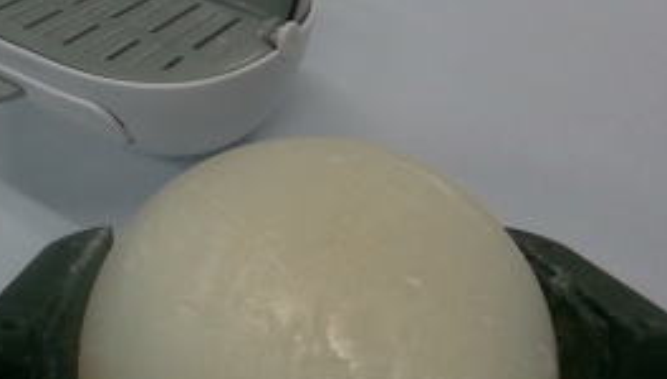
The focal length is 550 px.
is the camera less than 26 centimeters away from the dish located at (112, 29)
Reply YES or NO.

YES

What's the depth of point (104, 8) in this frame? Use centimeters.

Around 18.1 centimeters.

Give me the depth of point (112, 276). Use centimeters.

7.5 centimeters from the camera.

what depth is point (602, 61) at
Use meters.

Looks like 0.211 meters.

